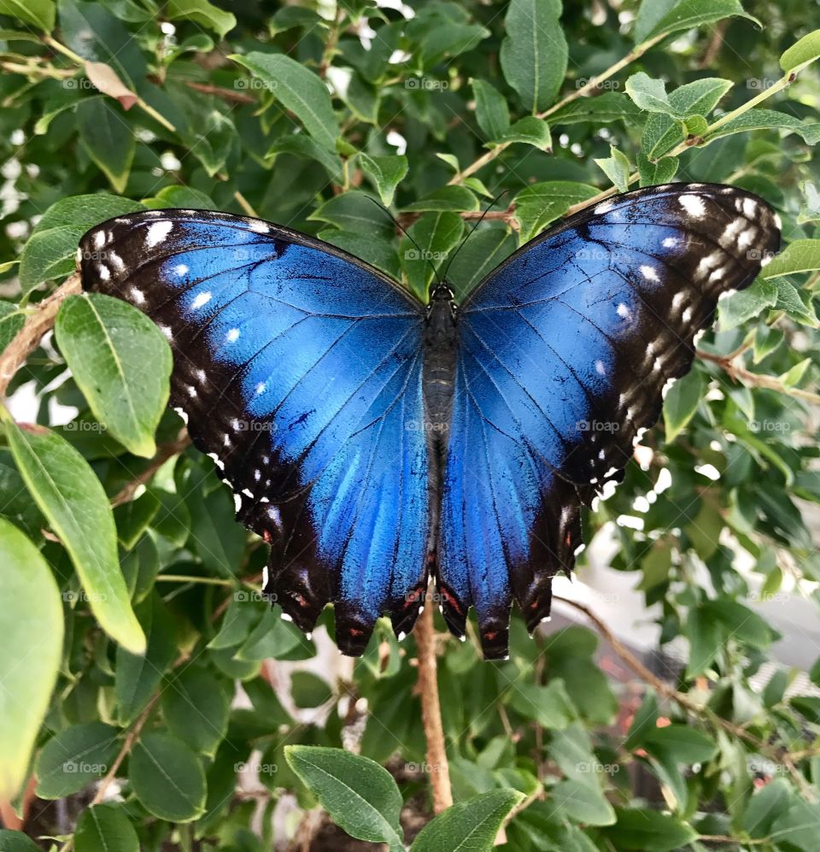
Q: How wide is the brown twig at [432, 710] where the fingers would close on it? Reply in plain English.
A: 0.3 cm, roughly.
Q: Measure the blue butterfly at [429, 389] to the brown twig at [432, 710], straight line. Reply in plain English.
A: 5.8 cm
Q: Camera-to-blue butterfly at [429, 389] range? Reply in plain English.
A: It's 22.6 cm away.
